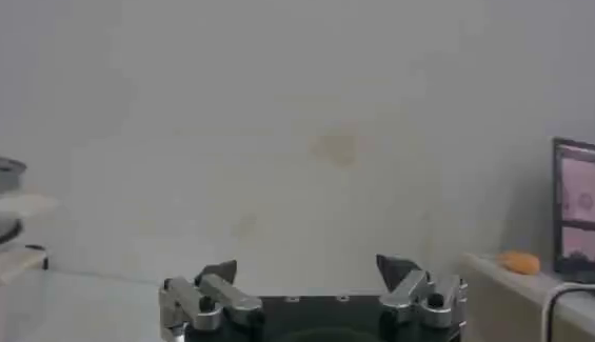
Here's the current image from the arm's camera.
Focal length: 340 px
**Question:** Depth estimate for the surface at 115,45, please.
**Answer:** 618 mm

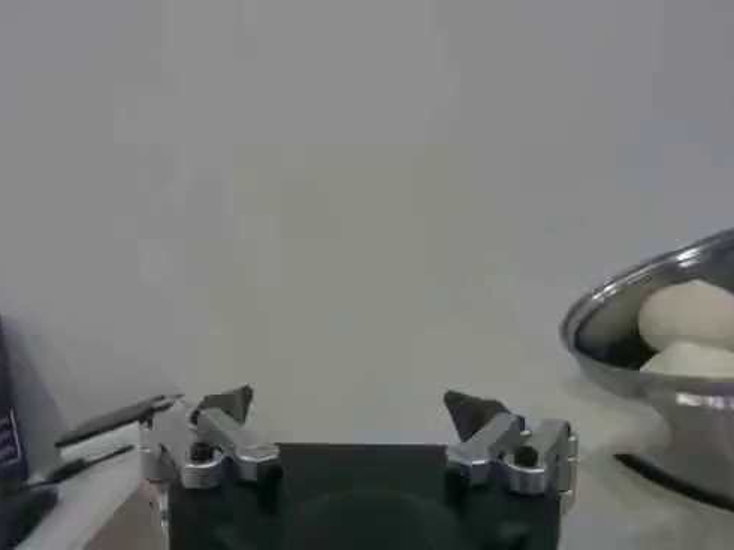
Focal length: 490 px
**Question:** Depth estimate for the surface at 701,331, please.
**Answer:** 399 mm

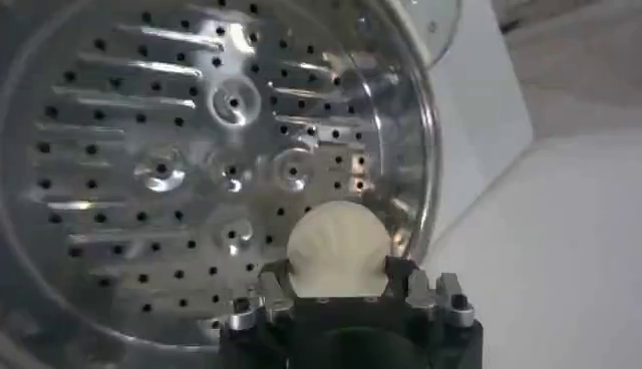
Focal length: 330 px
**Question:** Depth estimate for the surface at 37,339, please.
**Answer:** 192 mm

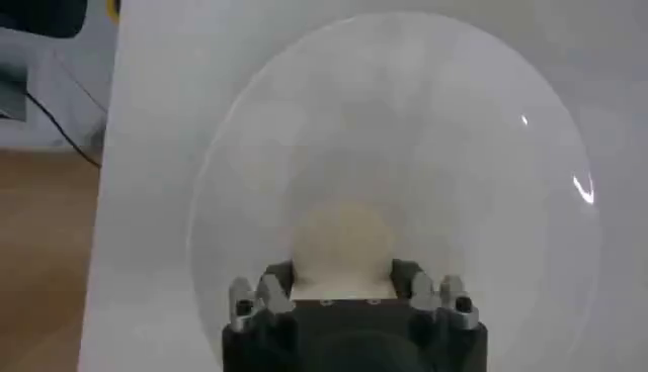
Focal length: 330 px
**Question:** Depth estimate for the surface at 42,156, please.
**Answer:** 826 mm

